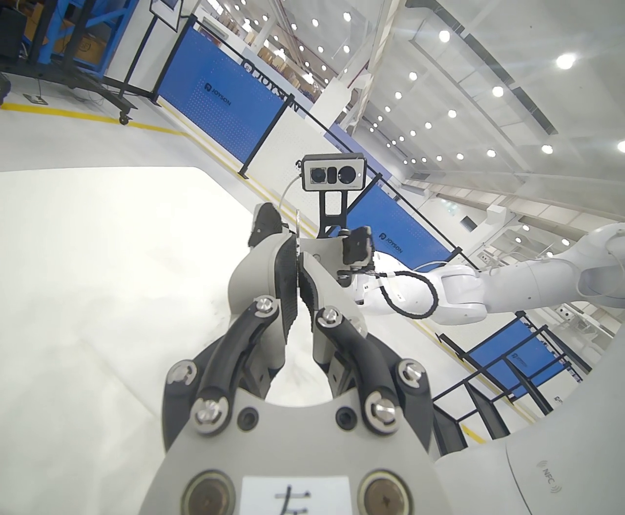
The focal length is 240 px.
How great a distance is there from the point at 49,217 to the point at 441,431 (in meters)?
2.503

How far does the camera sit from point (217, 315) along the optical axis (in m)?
0.336

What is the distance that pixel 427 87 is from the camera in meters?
4.936

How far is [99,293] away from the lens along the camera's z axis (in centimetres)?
24.6

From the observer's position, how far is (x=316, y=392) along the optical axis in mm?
360

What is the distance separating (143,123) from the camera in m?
2.388

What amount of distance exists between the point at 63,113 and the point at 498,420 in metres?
4.074

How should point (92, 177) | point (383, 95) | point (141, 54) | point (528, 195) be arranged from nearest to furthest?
point (92, 177) < point (141, 54) < point (528, 195) < point (383, 95)

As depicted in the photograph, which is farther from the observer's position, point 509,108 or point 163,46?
point 509,108

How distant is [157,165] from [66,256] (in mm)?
2183

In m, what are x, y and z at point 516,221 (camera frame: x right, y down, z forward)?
(5.209, -0.899, 5.446)

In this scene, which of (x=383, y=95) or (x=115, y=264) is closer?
(x=115, y=264)

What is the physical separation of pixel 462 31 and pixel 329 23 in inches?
116.97

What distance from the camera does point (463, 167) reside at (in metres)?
6.424

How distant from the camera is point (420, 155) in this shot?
652.4 centimetres

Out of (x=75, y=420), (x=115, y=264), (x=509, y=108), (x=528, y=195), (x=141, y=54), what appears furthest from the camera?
(x=528, y=195)

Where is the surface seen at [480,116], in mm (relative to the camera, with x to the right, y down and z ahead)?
(3725, -2991, 4658)

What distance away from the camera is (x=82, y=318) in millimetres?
218

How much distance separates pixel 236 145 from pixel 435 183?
19.489ft

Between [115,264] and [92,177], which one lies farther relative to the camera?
[92,177]

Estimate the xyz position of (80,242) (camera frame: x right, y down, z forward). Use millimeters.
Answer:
(-272, -19, 269)

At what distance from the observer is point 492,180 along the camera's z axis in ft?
19.103

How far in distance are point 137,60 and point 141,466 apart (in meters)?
3.570
